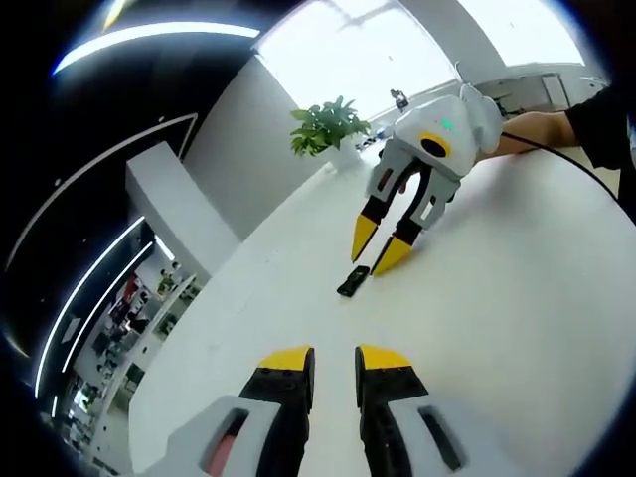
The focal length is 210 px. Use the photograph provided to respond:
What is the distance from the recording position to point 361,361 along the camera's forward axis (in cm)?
9.0

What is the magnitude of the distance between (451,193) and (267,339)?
272 millimetres

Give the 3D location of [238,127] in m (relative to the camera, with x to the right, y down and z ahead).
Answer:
(-1.311, -1.795, 2.501)

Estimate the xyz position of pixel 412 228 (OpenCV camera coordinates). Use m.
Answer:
(0.082, -0.021, 0.191)

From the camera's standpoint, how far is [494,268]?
0.426ft

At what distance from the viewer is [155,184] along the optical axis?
226.6 cm

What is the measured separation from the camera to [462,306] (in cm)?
12.9

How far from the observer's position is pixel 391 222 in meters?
0.295

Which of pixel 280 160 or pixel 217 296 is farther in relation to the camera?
pixel 280 160

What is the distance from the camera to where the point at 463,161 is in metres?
0.133

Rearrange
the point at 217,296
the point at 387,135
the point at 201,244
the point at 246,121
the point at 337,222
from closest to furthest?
the point at 337,222 < the point at 217,296 < the point at 387,135 < the point at 246,121 < the point at 201,244

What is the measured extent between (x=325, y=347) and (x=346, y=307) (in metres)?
0.048

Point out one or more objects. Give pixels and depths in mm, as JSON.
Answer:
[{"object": "white table", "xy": [497, 327], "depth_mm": 97}, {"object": "potted green plant", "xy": [327, 127], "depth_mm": 814}, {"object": "small black plastic buckle", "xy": [353, 282], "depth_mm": 231}]

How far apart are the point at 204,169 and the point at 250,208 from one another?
127.2 cm

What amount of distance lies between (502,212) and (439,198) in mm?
78

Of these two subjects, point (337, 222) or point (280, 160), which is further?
point (280, 160)

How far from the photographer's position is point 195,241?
269.5 cm

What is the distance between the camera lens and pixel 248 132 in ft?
8.215
